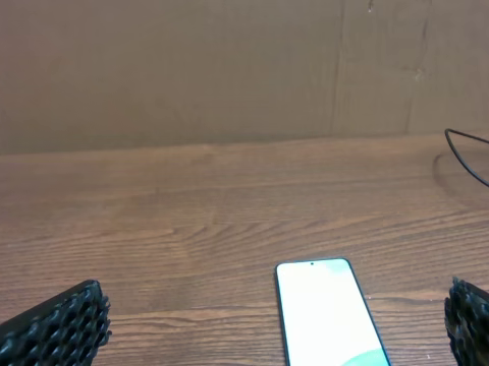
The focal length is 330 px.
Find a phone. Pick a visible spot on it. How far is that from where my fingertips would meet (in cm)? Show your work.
Where the fingertips would meet: pixel (266, 300), depth: about 9.5 cm
Phone: pixel (331, 337), depth: about 26.2 cm
Ahead = object depth - fingertip depth = 26.2 - 9.5 = 16.7 cm
Right of the fingertips: about 5.0 cm
Down from the fingertips: about 8.8 cm
Straight-line distance = sqrt(ahead^2 + right^2 + down^2) = sqrt(16.7^2 + 5.0^2 + 8.8^2) = 19.5 cm
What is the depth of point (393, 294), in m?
0.304
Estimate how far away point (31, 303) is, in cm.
30.4
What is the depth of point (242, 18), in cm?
52.4
